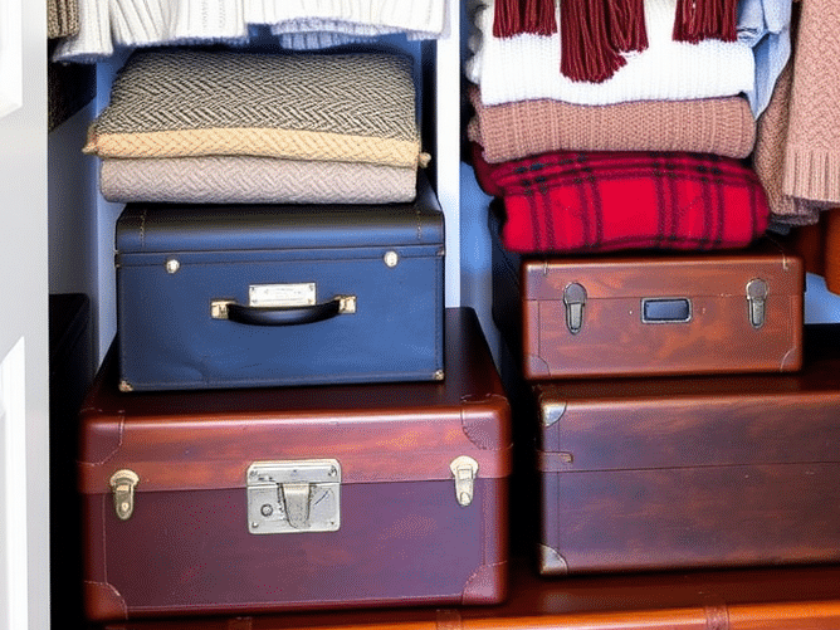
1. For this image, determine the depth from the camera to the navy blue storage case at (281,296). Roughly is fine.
That's 87 inches.
